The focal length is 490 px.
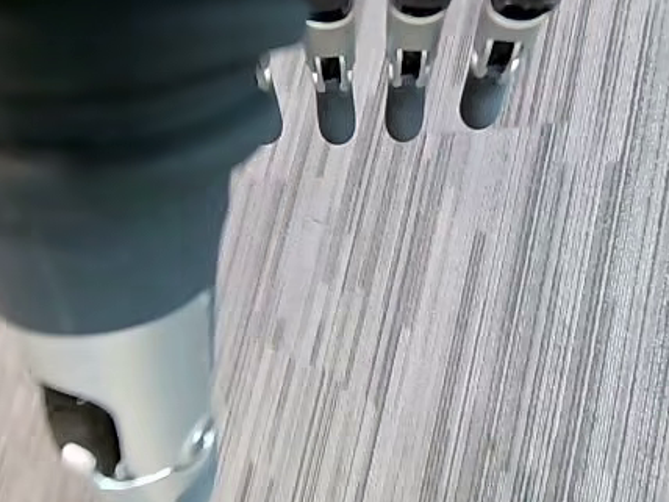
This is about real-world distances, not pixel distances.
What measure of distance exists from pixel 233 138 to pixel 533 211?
0.663m

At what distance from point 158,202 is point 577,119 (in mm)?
701

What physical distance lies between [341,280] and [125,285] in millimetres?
740

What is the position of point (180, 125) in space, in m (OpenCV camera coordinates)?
(-0.019, -0.015, 0.058)

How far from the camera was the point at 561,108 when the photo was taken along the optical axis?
26.43 inches

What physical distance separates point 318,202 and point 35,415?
1105 millimetres

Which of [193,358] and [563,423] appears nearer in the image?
[193,358]

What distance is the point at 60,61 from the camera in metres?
0.046

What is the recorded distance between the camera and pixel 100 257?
71 mm

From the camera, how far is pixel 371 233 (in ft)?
2.612

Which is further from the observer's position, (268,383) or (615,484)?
(268,383)

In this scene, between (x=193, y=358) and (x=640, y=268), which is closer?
(x=193, y=358)

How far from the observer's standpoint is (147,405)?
0.326 feet

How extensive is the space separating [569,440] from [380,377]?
0.250 m

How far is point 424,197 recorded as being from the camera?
0.755 metres

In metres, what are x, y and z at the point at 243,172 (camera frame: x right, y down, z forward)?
(-0.194, -0.165, 1.027)

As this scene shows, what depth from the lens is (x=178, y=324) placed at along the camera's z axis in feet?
0.268

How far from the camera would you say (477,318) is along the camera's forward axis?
0.684 metres

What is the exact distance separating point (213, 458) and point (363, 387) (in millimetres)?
650

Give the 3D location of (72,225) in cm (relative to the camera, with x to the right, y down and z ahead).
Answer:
(-3.6, -0.3, 6.5)

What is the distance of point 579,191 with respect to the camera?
0.645 m

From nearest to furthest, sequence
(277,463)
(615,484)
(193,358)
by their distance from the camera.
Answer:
(193,358)
(615,484)
(277,463)

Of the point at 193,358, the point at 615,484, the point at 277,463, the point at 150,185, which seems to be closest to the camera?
the point at 150,185
